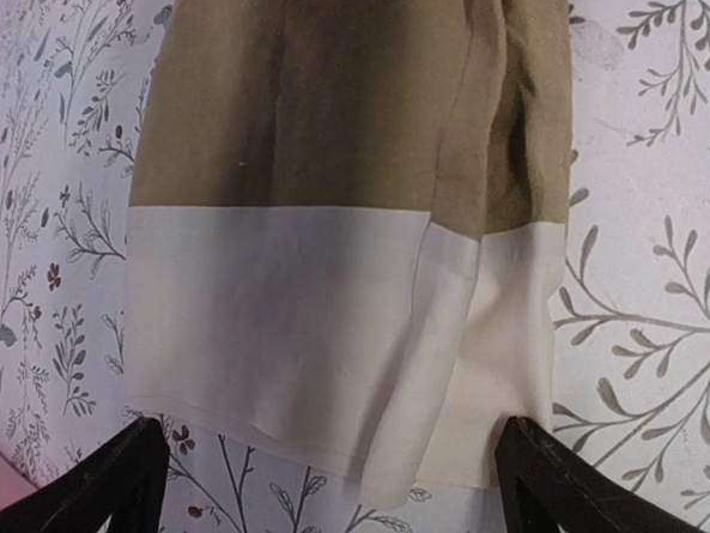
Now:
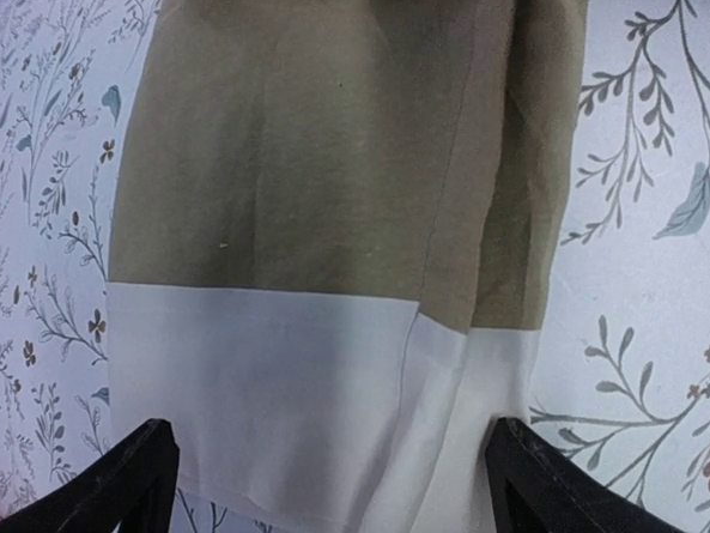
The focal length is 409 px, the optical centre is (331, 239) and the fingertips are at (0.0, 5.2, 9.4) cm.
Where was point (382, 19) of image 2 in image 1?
out of view
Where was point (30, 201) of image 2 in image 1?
[68, 123]
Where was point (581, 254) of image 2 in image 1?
[646, 156]
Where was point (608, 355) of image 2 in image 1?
[675, 255]
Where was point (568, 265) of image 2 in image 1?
[634, 165]
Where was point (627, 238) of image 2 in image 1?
[687, 146]
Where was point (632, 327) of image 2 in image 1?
[695, 230]
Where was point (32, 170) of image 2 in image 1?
[72, 93]
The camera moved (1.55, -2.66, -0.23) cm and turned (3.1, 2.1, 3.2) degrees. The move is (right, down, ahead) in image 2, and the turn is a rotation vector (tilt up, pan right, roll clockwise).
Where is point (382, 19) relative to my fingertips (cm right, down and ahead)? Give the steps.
Match in image 1: out of view, so can't triangulate
Depth by eye ≈ 12.3 cm
Right of the camera ≈ 1.7 cm
Down from the camera ≈ -7.4 cm
From the fingertips = (right, down, depth) - fingertips = (1.7, -7.4, 12.3) - (0.0, 5.2, 9.4) = (1.7, -12.6, 2.9) cm
Between the fingers? no
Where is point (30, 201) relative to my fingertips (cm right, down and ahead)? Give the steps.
Match in image 1: (68, 123)
Lens distortion: too large to triangulate
Depth by eye ≈ 20.4 cm
Right of the camera ≈ -18.6 cm
Down from the camera ≈ -2.3 cm
From the fingertips = (right, down, depth) - fingertips = (-18.6, -2.3, 20.4) - (0.0, 5.2, 9.4) = (-18.6, -7.5, 11.0) cm
Between the fingers? no
